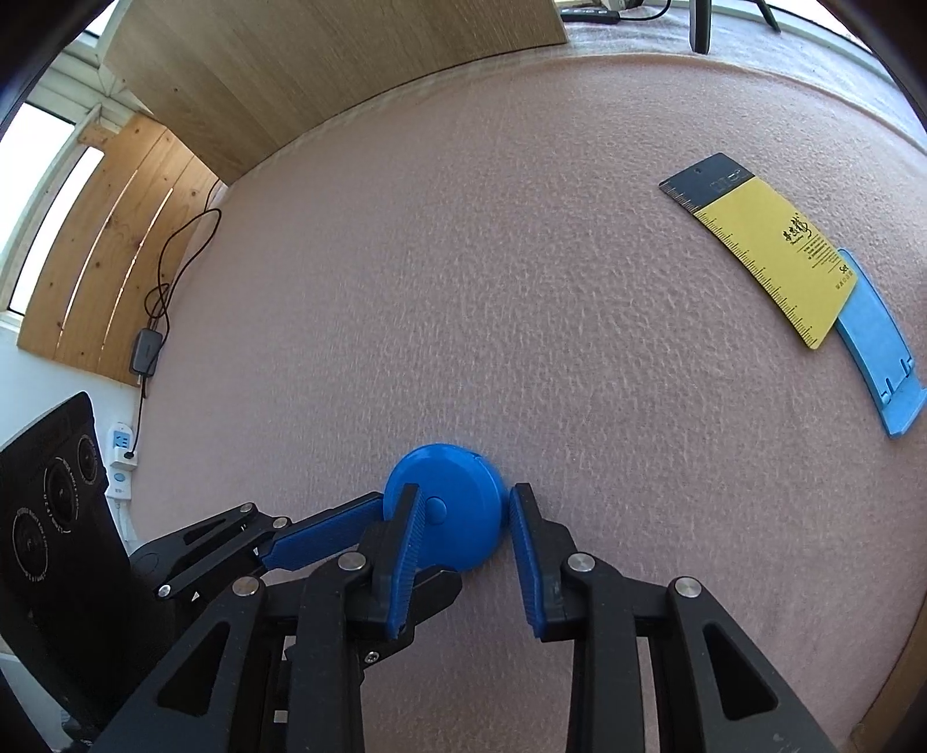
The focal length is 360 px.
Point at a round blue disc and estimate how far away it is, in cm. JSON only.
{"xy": [464, 495], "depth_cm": 12.0}
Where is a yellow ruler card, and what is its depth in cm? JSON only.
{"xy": [738, 223], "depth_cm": 10.3}
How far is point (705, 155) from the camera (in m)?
0.114
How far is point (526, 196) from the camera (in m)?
0.153
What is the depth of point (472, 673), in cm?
11.7
